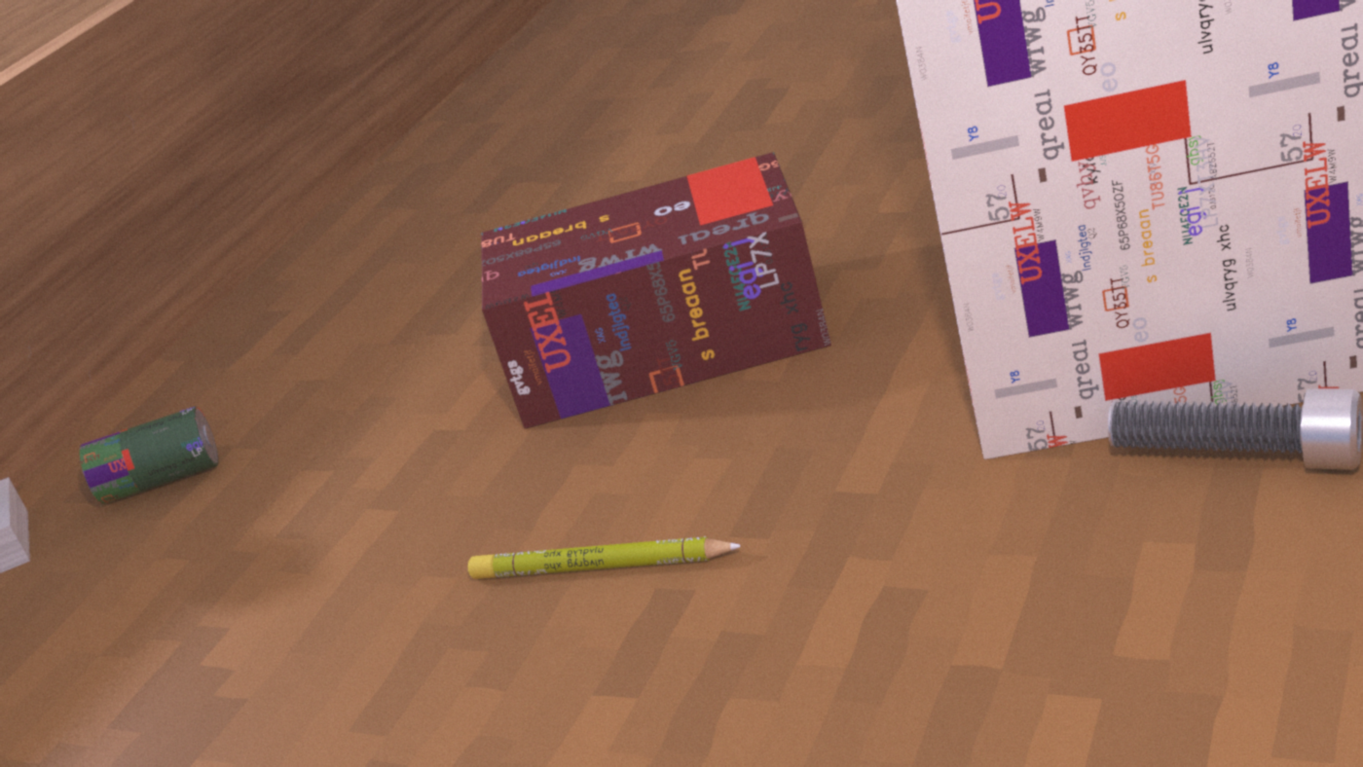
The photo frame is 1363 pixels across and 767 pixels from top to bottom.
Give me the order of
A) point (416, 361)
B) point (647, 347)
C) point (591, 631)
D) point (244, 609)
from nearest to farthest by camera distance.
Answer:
1. point (591, 631)
2. point (244, 609)
3. point (647, 347)
4. point (416, 361)

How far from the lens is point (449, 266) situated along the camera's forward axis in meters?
1.01

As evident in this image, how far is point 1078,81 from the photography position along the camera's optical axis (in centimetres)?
62.1

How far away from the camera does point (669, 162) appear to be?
3.485ft

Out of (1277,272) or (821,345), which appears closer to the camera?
(1277,272)

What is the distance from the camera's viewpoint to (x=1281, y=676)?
567 millimetres

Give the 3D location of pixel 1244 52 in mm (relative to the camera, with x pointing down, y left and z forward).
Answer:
(-121, -206, 613)

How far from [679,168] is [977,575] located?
46.6 cm

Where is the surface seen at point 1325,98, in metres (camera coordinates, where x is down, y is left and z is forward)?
(-0.105, -0.238, 0.621)

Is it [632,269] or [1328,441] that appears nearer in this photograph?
[1328,441]

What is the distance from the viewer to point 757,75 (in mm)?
1150

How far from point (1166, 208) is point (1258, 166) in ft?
0.12

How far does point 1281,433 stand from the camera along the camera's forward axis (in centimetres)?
65.0

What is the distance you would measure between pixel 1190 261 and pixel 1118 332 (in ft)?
0.13

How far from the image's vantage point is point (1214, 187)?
0.64 metres

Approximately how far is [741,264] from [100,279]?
46.2cm

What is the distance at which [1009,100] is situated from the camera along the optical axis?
2.055ft
